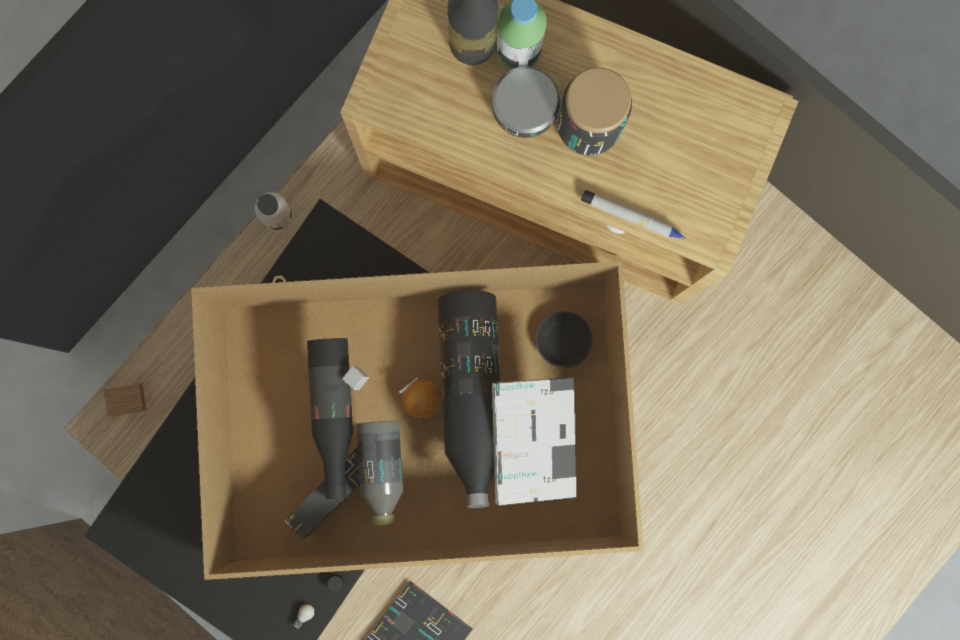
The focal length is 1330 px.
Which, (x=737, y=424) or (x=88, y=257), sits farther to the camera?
(x=88, y=257)

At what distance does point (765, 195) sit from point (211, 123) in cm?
102.4

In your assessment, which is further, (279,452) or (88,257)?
(88,257)

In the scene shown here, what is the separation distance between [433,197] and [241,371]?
15.77 inches

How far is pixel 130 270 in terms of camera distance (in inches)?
105.91

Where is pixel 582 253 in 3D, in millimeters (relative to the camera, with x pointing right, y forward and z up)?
(159, 2063, 103)

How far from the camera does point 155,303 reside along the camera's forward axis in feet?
9.043

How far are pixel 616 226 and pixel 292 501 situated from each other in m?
0.702

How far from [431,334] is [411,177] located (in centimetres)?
24.6

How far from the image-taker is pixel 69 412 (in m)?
2.735

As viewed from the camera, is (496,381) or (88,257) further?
(88,257)

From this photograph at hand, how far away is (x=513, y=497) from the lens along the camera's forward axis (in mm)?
1898

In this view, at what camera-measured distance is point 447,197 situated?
207.0 cm

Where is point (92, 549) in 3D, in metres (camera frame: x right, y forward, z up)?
(-0.750, 2.580, -0.444)

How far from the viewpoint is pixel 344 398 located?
1.929 meters

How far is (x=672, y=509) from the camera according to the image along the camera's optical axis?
6.711ft

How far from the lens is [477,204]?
2.069 meters

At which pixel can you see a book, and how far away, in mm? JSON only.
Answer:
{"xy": [534, 440], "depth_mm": 1901}

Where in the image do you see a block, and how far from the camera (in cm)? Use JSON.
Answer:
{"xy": [124, 400], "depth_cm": 203.1}
